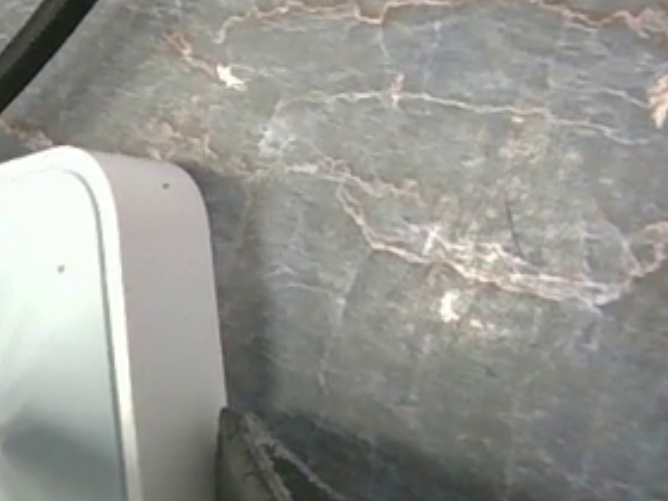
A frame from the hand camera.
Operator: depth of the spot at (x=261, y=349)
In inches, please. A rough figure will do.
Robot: Approximately 6 inches.
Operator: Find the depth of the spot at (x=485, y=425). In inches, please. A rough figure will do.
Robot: Approximately 5 inches.
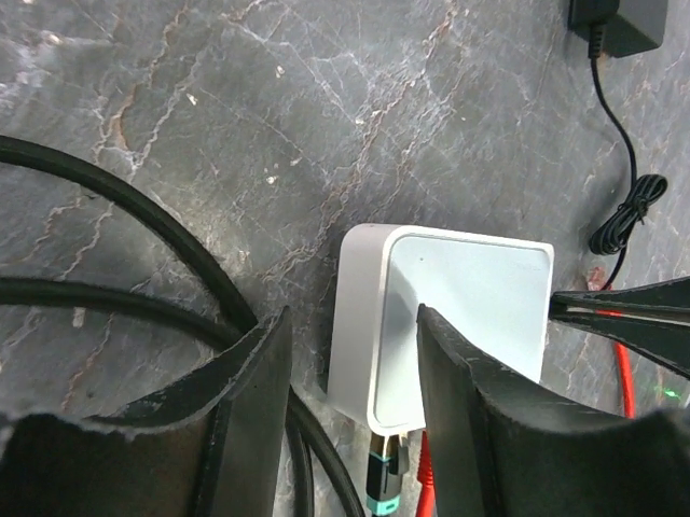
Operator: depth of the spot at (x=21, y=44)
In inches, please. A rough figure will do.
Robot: Approximately 4 inches.
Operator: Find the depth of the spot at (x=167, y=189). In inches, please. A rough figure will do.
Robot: Approximately 5 inches.
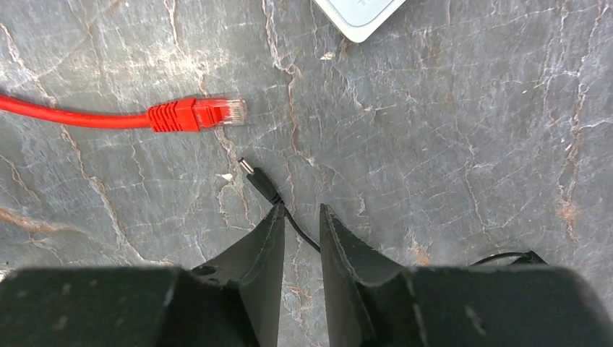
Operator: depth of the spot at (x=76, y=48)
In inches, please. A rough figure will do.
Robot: Approximately 5 inches.
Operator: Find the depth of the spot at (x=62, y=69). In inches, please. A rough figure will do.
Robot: Approximately 5 inches.
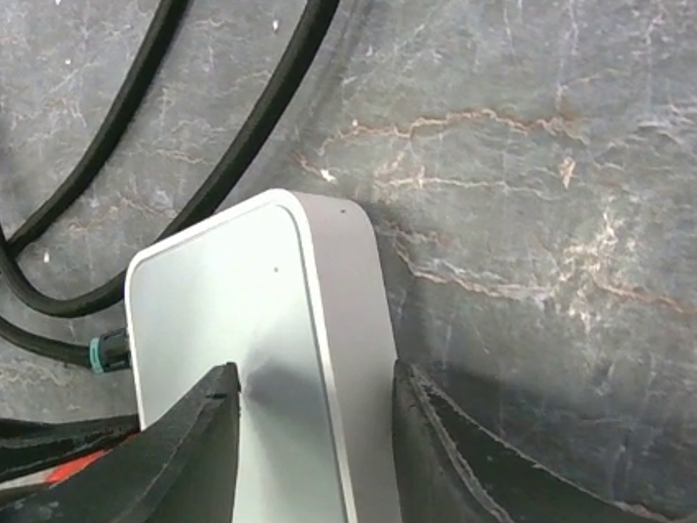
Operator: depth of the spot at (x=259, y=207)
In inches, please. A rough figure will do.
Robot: Approximately 6 inches.
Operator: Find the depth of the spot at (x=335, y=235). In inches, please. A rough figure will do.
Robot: Approximately 6 inches.
